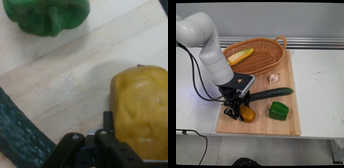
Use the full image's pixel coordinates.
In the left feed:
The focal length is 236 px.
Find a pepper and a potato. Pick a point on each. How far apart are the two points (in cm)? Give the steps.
Pepper: at (45, 8), depth ≈ 18.7 cm
Potato: at (146, 108), depth ≈ 16.1 cm
Difference across the image ≈ 10.7 cm
Depth difference = 18.7 − 16.1 = 2.6 cm
Total distance = √(difference across the image² + depth difference²) = √(10.7² + 2.6²) = 11.0 cm
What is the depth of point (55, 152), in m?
0.11
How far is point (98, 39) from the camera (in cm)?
22.9
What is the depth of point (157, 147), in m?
0.15
